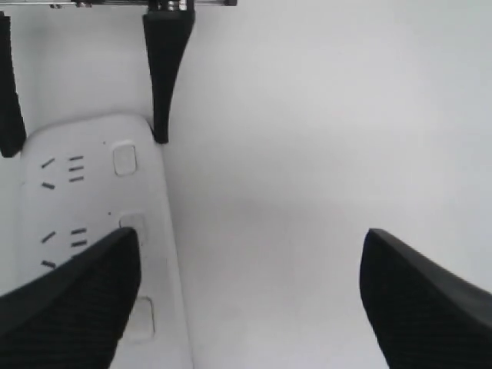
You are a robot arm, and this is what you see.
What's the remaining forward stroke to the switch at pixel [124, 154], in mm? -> 96 millimetres
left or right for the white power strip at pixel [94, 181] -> left
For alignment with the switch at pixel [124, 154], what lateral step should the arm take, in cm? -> left by 6.6 centimetres
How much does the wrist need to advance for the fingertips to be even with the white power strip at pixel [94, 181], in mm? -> 85 millimetres
